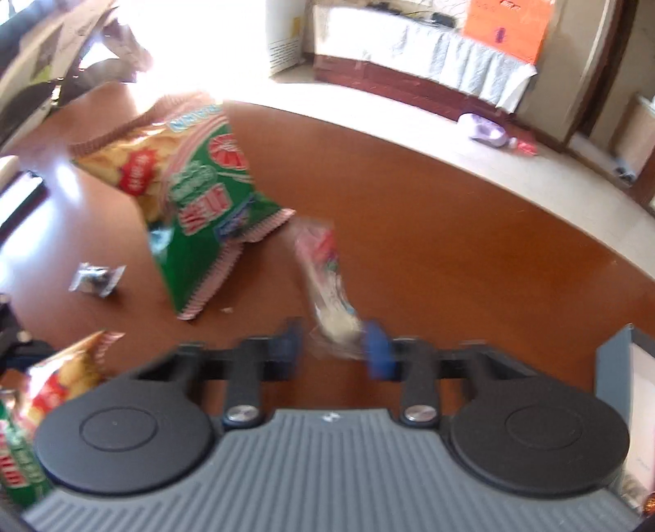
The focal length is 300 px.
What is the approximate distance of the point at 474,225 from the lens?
0.828 feet

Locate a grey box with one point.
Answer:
(614, 368)

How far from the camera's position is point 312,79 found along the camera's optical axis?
1.688 meters

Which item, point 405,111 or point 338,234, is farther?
point 405,111

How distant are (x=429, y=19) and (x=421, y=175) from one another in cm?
182.0

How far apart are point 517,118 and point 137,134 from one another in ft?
6.975

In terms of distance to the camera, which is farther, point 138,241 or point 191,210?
point 138,241

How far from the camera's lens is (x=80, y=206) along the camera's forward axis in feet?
0.735

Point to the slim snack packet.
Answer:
[328,286]

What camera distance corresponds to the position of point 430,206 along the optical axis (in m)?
0.261

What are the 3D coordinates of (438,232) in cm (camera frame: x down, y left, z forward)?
(-1.5, -8.7, 24.1)

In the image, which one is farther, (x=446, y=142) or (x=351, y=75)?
(x=351, y=75)

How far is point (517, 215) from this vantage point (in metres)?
0.270

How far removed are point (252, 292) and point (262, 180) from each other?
0.381 feet

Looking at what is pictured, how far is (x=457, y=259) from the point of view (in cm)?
22.4

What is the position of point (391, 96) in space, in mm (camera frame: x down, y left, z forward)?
(-890, -343, 1577)

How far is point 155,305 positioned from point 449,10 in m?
2.079

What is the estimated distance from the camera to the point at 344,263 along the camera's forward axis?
21.1 centimetres

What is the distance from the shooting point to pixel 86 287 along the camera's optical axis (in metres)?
0.167
